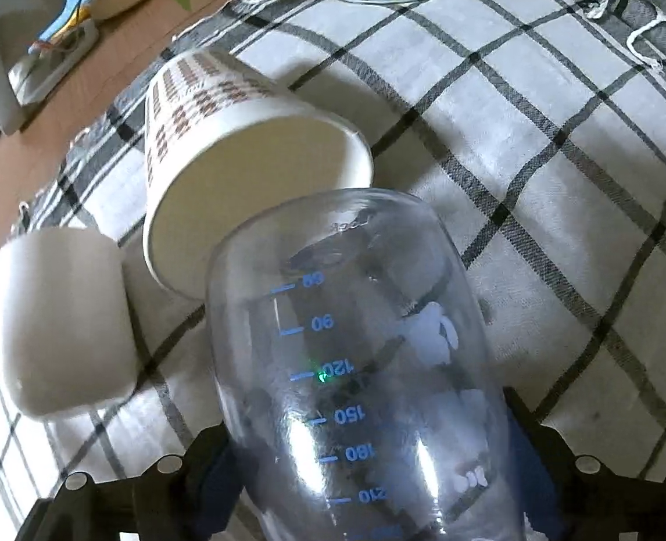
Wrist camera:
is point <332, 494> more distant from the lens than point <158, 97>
No
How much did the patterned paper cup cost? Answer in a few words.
Can't tell from the photo.
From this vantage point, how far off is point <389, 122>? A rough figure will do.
15 cm
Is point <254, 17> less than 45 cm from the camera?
Yes
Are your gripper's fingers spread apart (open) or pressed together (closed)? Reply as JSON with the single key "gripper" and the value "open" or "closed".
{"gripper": "open"}
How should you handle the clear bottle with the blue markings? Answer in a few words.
Grip gently and keep it steady.
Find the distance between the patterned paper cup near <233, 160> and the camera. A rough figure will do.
8 cm
